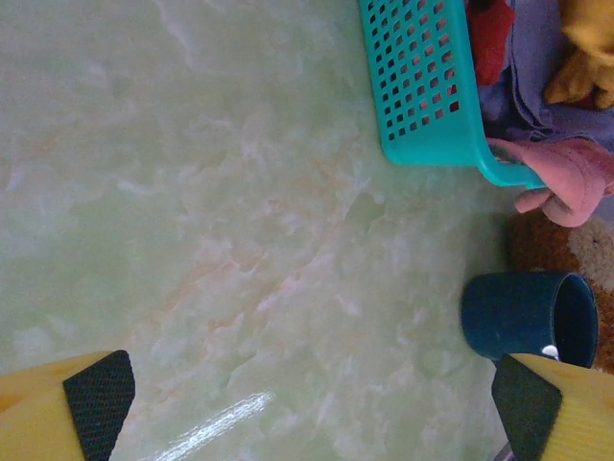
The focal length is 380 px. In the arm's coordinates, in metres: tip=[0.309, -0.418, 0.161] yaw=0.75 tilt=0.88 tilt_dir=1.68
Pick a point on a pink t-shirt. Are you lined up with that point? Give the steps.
Pink t-shirt: pixel (566, 178)
Where the gripper would land, going straight down: (163, 315)
Gap right in the image ≈ 0.227 m
Gap up in the image ≈ 0.091 m
Image right, in the arm's axes = (cos(yaw), sin(yaw)) = (cos(0.75), sin(0.75)) = (0.732, 0.682)
Image up, in the arm's axes = (-sin(yaw), cos(yaw)) = (-0.682, 0.732)
Move = gap right · image right + gap up · image up = 0.227 · (0.732, 0.682) + 0.091 · (-0.682, 0.732) = (0.104, 0.221) m
Goal = tip + move = (0.309, -0.418) + (0.104, 0.221) = (0.413, -0.197) m
Distance to move = √(0.104² + 0.221²) = 0.244 m
Lined up (within 0.02 m)? 0.244 ≥ 0.02, so no
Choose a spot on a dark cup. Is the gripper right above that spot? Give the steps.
Dark cup: pixel (523, 312)
Where the gripper would land, going straight down: (163, 315)
Gap right in the image ≈ 0.272 m
Gap up in the image ≈ -0.002 m
Image right, in the arm's axes = (cos(yaw), sin(yaw)) = (cos(0.75), sin(0.75)) = (0.732, 0.682)
Image up, in the arm's axes = (-sin(yaw), cos(yaw)) = (-0.682, 0.732)
Move = gap right · image right + gap up · image up = 0.272 · (0.732, 0.682) + (-0.002) · (-0.682, 0.732) = (0.200, 0.184) m
Goal = tip + move = (0.309, -0.418) + (0.200, 0.184) = (0.509, -0.234) m
Distance to move = √(0.200² + 0.184²) = 0.272 m
Lined up (within 0.02 m)? 0.272 ≥ 0.02, so no
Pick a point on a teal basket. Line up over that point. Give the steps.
Teal basket: pixel (422, 86)
Where the gripper would land, going straight down: (163, 315)
Gap right in the image ≈ 0.145 m
Gap up in the image ≈ 0.154 m
Image right, in the arm's axes = (cos(yaw), sin(yaw)) = (cos(0.75), sin(0.75)) = (0.732, 0.682)
Image up, in the arm's axes = (-sin(yaw), cos(yaw)) = (-0.682, 0.732)
Move = gap right · image right + gap up · image up = 0.145 · (0.732, 0.682) + 0.154 · (-0.682, 0.732) = (0.001, 0.212) m
Goal = tip + move = (0.309, -0.418) + (0.001, 0.212) = (0.310, -0.206) m
Distance to move = √(0.001² + 0.212²) = 0.212 m
Lined up before moving (within 0.02 m)? 0.212 ≥ 0.02, so no
